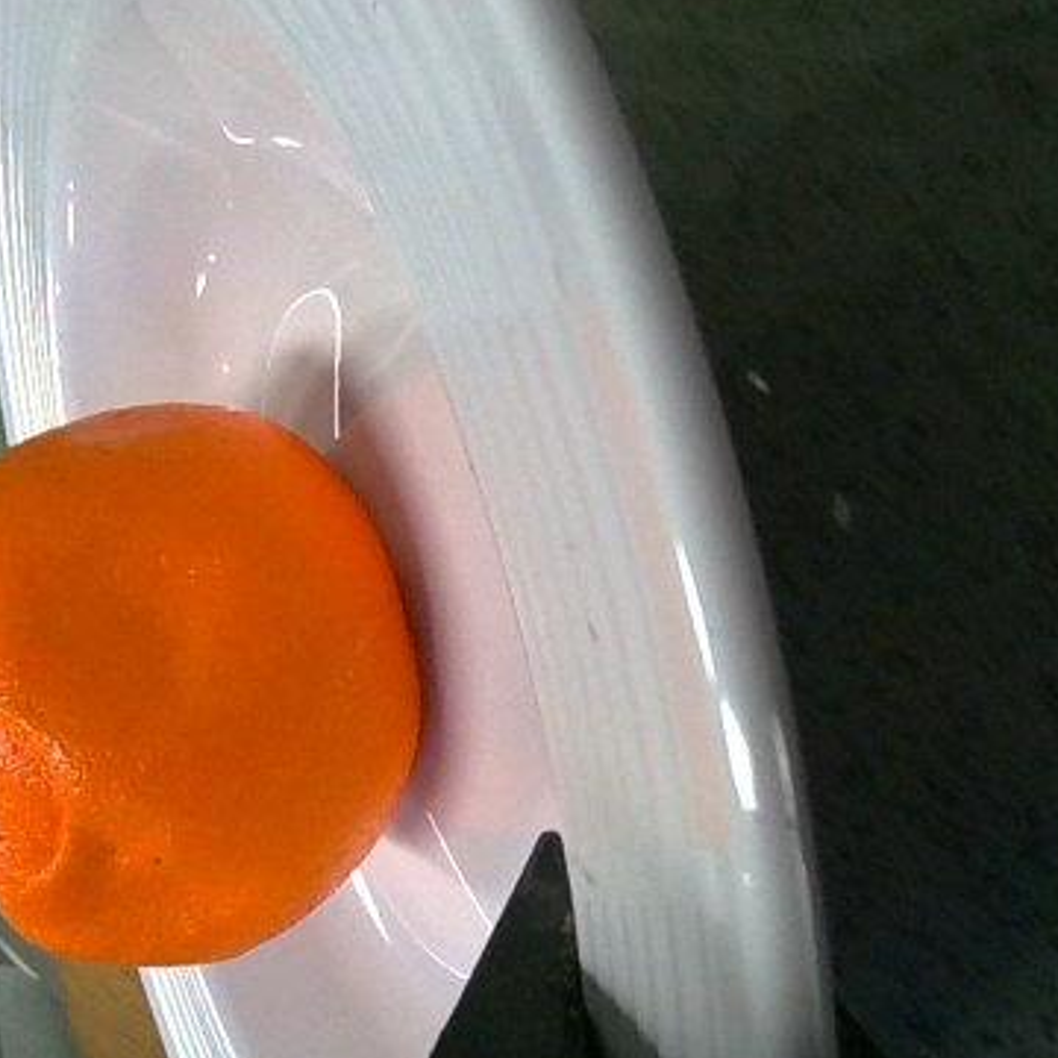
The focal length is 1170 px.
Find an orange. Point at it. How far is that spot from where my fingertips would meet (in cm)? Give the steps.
Where the fingertips would meet: at (587, 865), depth ≈ 10.0 cm
Orange: at (163, 674), depth ≈ 12.8 cm
Ahead = object depth − fingertip depth = 12.8 − 10.0 = 2.8 cm
Right of the fingertips ≈ -4.4 cm
Down from the fingertips ≈ -1.5 cm
Straight-line distance = √(ahead² + right² + down²) = √(2.8² + (-4.4)² + (-1.5)²) = 5.4 cm
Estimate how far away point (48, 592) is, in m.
0.128
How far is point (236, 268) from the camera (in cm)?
17.3
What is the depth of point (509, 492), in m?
0.071
